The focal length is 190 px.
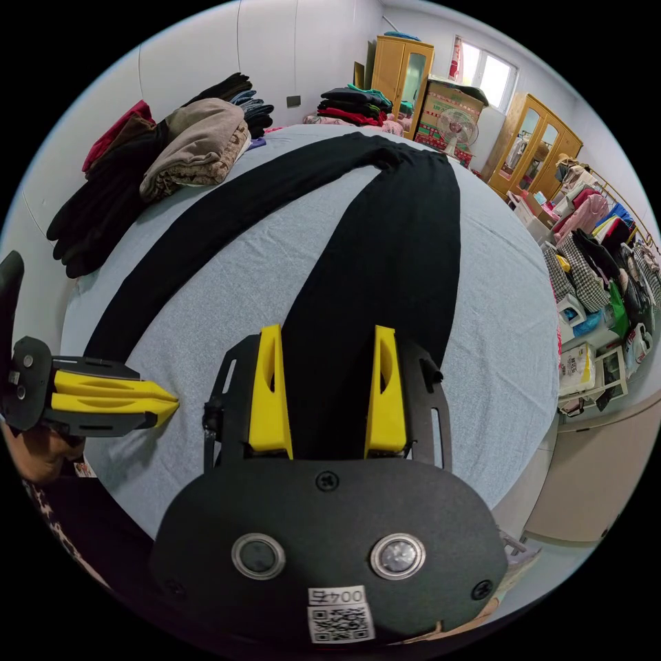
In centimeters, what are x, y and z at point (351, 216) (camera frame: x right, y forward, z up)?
(2.0, 17.7, 12.4)

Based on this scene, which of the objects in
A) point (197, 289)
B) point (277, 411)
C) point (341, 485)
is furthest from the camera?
point (197, 289)

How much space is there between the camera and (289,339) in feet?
0.441

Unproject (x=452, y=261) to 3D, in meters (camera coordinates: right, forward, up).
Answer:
(0.116, 0.156, 0.072)

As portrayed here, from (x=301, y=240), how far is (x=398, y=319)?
114mm

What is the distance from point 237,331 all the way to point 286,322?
39 mm

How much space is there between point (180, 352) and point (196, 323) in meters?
0.030

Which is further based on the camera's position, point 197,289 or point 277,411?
point 197,289

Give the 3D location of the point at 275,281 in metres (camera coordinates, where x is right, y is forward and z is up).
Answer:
(-0.047, 0.151, 0.044)

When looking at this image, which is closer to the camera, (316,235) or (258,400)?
(258,400)

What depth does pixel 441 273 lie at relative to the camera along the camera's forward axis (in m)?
0.151

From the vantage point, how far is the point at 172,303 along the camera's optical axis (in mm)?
152

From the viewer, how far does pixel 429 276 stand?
0.149 metres

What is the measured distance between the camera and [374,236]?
0.539ft

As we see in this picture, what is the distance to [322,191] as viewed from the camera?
7.88 inches

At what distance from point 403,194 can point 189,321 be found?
276 millimetres

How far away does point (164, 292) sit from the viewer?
150 millimetres

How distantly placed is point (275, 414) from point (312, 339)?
0.072 m

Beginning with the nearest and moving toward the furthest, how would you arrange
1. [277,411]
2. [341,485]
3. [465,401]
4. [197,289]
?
1. [341,485]
2. [277,411]
3. [465,401]
4. [197,289]

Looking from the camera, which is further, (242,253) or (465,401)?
(242,253)

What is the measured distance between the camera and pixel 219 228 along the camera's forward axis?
17.1cm

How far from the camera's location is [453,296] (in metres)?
0.143

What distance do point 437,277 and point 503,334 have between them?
77 mm
